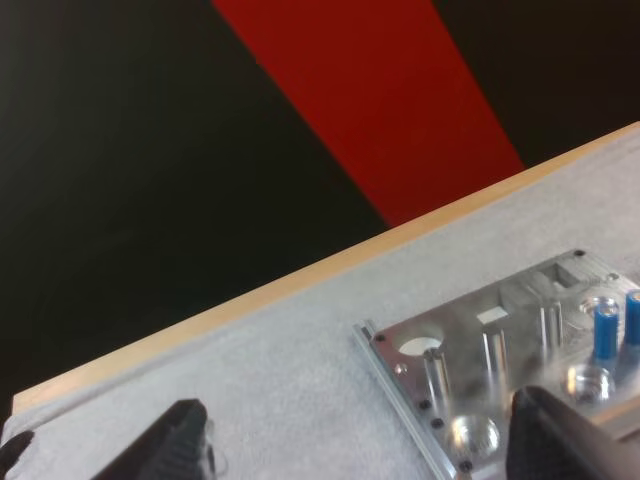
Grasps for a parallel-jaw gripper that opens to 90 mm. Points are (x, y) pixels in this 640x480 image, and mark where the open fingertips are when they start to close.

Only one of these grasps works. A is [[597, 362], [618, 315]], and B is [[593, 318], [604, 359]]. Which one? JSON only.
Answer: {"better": "B", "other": "blocked"}

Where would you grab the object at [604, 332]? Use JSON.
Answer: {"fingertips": [[589, 320], [620, 355]]}

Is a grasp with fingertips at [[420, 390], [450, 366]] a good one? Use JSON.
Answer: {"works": true}

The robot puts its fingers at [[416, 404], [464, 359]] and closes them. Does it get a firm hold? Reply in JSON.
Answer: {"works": true}

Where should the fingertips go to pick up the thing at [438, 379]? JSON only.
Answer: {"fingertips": [[416, 380], [460, 380]]}

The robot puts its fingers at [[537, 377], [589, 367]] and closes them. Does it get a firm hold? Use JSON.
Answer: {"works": false, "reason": "misses"}

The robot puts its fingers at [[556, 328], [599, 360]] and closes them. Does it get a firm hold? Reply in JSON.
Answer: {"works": false, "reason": "finger_hits_object"}

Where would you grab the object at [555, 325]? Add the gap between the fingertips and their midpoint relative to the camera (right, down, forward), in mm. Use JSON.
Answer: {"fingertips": [[527, 332], [574, 323]], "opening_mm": 40, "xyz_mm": [188, 66, 529]}

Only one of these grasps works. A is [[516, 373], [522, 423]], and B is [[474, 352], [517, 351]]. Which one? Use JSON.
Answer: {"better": "B", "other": "misses"}

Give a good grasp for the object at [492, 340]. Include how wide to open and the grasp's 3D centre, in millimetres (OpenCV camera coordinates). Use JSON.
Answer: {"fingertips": [[470, 353], [521, 359]], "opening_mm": 43, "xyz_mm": [138, 90, 521]}

